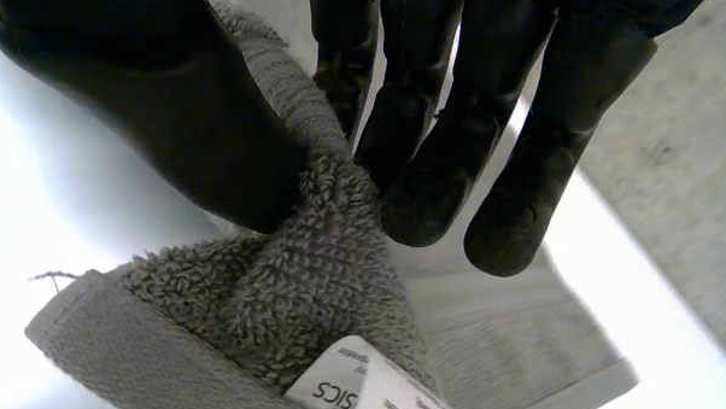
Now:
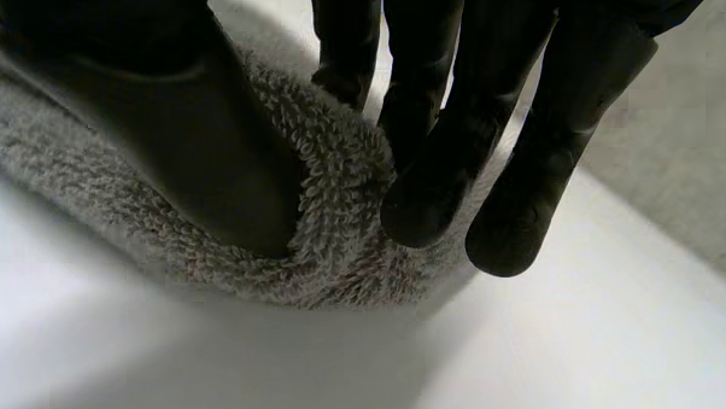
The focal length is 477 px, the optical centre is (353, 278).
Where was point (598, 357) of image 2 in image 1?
out of view
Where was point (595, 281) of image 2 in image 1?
[631, 407]
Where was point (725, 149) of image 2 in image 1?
out of view
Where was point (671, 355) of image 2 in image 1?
out of view
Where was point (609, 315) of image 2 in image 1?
out of view
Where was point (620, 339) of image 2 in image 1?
out of view
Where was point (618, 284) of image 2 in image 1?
out of view
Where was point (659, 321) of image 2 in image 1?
out of view
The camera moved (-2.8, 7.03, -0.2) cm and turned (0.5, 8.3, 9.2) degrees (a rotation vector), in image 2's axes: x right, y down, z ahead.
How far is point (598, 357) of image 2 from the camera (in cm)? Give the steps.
Same point in image 1: out of view, so can't triangulate
Depth ≈ 33.8 cm
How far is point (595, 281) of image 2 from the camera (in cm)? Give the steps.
Same point in image 1: (631, 407)
Lens distortion: small
Corrected for the turn = (631, 407) rotated by (-0.5, -8.3, -9.2) degrees = (561, 364)
Parallax in y = 364 - 281 = 83 px
Pixels from centre = 364 - 278 = 86 px
Depth = (focal length × move down - pixels from centre × move ahead) / parallax = (477 × 7.03 - 86 × (-0.2)) / 83 = (3353.31 - (-17.2)) / 83 = 3370.51 / 83 = 40.6 cm
